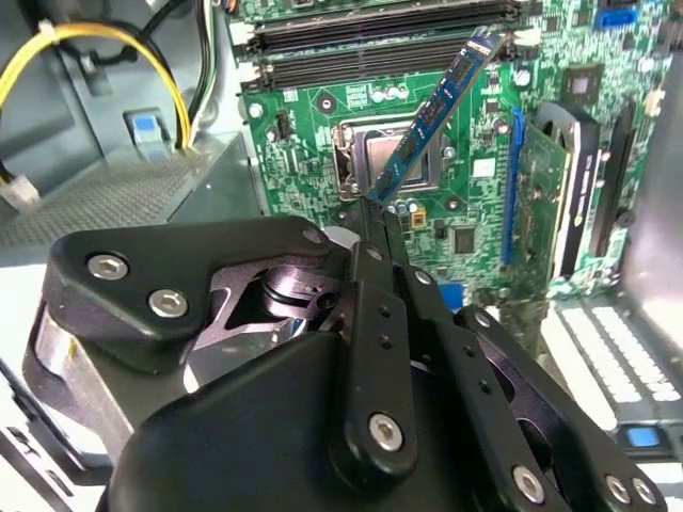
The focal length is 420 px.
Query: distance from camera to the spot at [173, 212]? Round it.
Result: 7 inches
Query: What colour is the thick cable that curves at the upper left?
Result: The thick curving cable is yellow.
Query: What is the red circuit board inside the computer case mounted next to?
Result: The large circuit board inside the case is green, not red, and it sits beside grey metal case walls.
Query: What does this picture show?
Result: A black robotic gripper holds a small memory module above a circuit board inside an open computer case.
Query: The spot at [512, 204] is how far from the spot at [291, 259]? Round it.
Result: 8 inches
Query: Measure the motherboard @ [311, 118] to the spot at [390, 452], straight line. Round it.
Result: 9 inches
